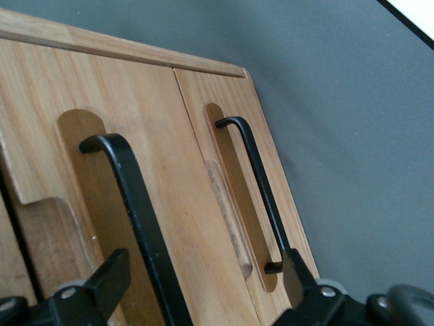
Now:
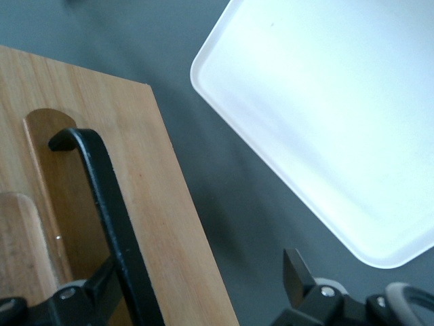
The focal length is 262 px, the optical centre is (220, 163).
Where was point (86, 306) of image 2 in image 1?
on the gripper
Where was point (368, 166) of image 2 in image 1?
out of view
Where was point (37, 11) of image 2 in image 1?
out of view
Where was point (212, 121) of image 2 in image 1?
[380, 21]
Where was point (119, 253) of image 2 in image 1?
on the gripper
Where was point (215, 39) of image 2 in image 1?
out of view
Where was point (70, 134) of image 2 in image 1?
moved
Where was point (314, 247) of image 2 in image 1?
out of view
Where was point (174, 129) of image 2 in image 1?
[308, 38]
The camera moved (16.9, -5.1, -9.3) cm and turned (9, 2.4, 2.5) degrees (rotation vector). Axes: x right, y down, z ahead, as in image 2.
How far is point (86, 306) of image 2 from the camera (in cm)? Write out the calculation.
In image 1: it moves with the camera, so can't triangulate
Depth by eye: about 8.9 cm
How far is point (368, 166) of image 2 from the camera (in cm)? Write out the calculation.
In image 1: out of view, so can't triangulate
Depth by eye: about 29.7 cm
